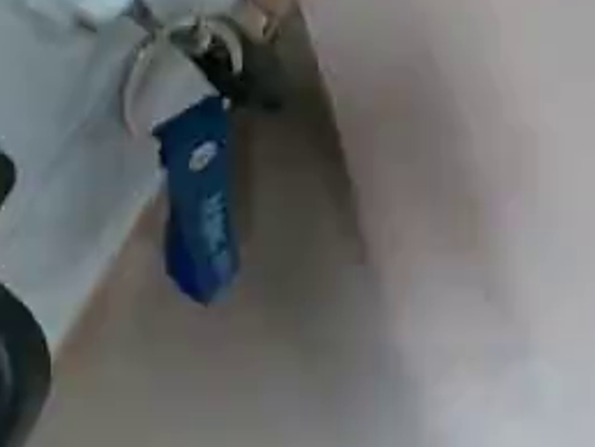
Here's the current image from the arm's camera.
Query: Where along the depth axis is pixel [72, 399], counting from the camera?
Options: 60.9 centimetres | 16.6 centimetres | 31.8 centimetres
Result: 31.8 centimetres
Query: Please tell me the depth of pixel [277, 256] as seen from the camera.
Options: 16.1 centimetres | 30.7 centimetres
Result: 30.7 centimetres
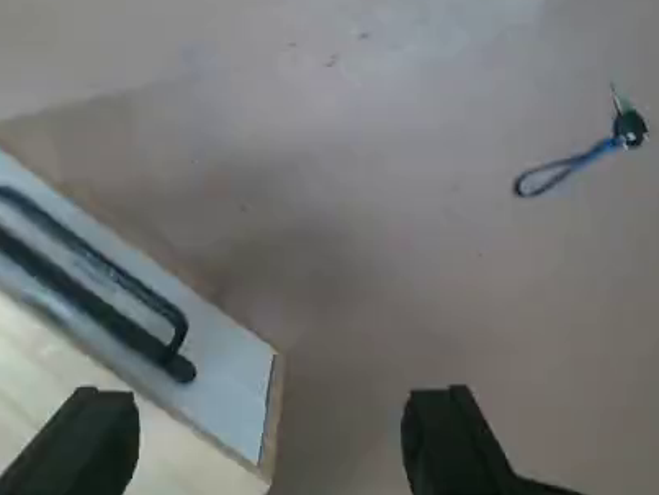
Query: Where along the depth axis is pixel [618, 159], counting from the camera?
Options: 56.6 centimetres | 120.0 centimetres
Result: 56.6 centimetres
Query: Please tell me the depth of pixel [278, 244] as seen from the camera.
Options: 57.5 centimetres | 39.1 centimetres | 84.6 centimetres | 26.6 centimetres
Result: 57.5 centimetres
